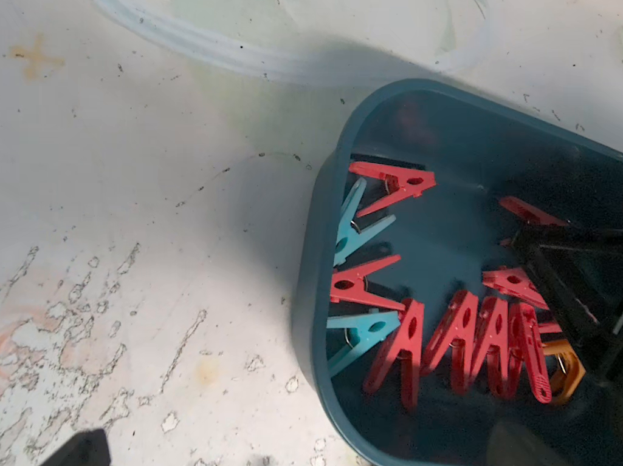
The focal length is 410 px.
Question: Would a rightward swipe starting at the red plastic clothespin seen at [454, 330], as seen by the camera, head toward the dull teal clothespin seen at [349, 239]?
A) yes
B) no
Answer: B) no

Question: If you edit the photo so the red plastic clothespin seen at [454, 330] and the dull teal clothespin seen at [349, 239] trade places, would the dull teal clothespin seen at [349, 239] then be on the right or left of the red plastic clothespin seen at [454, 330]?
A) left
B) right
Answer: B) right

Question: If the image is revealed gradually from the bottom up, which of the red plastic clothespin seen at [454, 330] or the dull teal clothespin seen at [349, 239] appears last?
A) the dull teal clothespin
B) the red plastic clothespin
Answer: A) the dull teal clothespin

